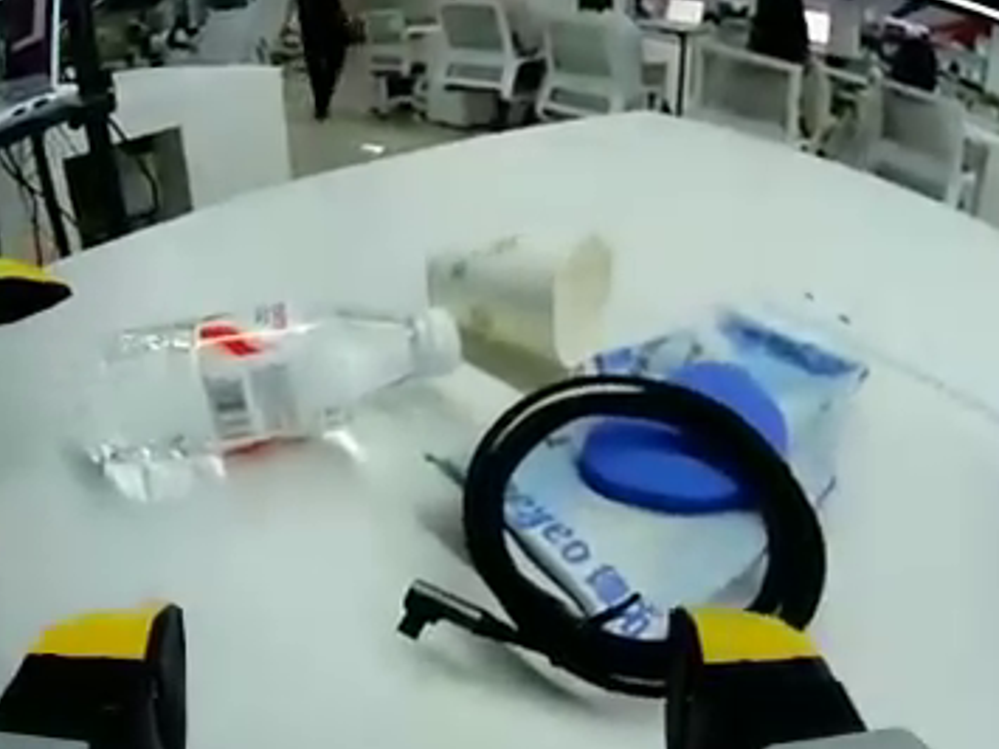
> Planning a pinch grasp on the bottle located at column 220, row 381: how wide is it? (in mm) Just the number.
56
